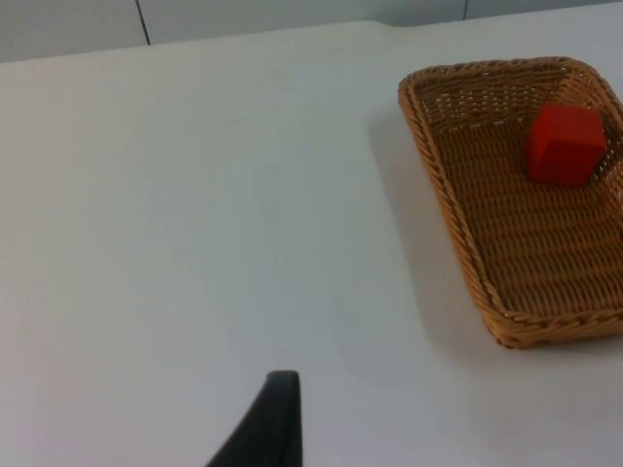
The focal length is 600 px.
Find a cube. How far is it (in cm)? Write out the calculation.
Pixel: (565, 145)
Endpoints: (561, 184), (572, 105)
Size in pixels = sqrt((572 - 561)**2 + (184 - 105)**2) = 80 px
Actual size ~ 7.2 cm
Distance from the camera = focal length * actual size / size in pixels = 600 * 7.2 / 80 = 54.0 cm
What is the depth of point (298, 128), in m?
0.64
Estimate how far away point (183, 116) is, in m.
0.67
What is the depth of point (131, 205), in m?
0.58
